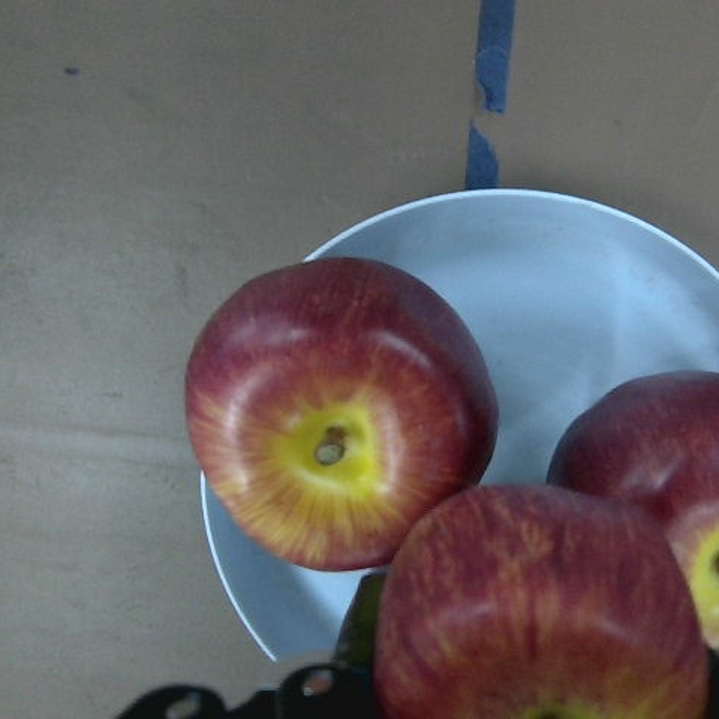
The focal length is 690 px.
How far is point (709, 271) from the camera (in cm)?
19.4
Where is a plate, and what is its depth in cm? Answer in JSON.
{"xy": [578, 298], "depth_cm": 21.1}
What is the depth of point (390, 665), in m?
0.115
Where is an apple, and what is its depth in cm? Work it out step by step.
Pixel: (343, 403)
Edge pixels: (223, 503), (449, 304)
Apparent size = sqrt((449 - 223)^2 + (503 - 304)^2) = 301 px
True size: about 7.1 cm
Distance from the camera = focal length * true size / apparent size = 690 * 7.1 / 301 = 16.3 cm
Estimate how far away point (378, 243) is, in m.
0.198
